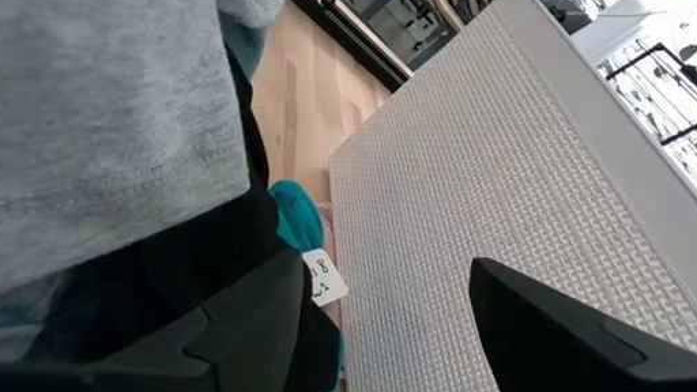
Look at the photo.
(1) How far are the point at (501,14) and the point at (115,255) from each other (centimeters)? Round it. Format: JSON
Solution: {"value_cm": 31}
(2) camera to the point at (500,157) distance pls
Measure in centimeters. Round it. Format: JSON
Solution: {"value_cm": 27}
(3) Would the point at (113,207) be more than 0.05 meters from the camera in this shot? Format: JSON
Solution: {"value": true}
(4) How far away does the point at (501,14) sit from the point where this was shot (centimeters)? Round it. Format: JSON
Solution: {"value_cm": 32}
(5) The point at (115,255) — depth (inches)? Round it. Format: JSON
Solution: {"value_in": 4}
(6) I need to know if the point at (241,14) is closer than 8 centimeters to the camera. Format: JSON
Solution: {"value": false}
